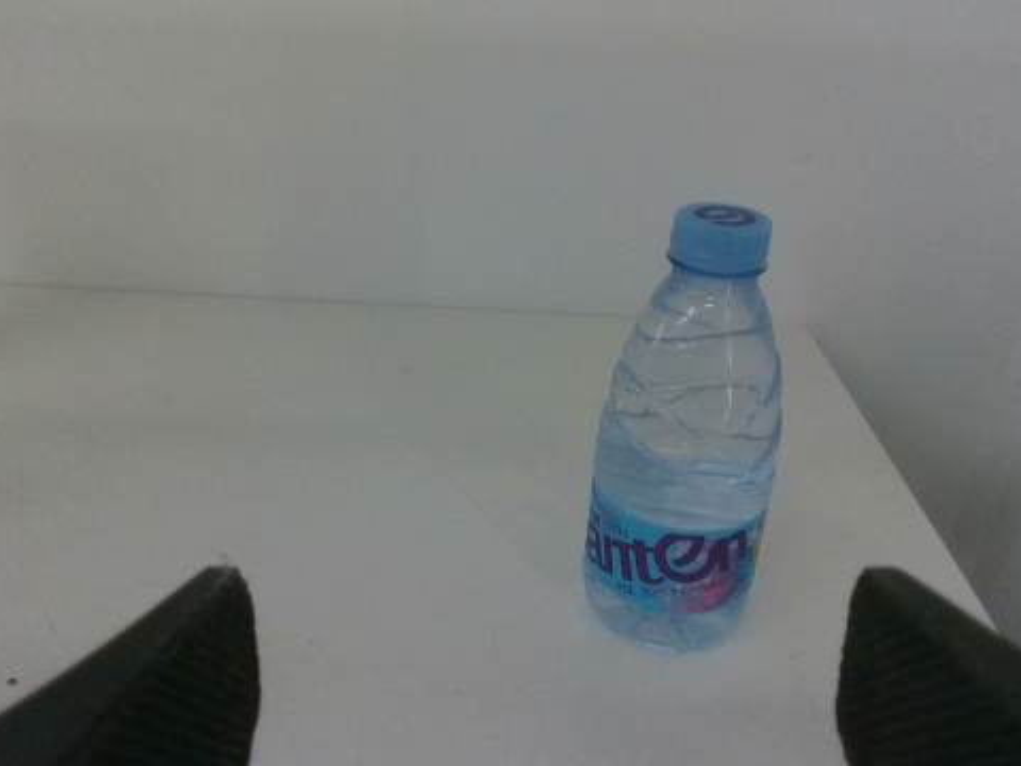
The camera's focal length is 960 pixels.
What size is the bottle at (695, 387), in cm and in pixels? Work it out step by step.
True size ≈ 16.8 cm
Endpoints: (656, 647), (723, 205)
Apparent size = √((723 - 656)² + (647 - 205)²) = 447 px
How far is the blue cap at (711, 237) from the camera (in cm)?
30.0
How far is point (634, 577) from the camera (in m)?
0.350
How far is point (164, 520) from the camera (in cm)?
42.5
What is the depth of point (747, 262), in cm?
30.7
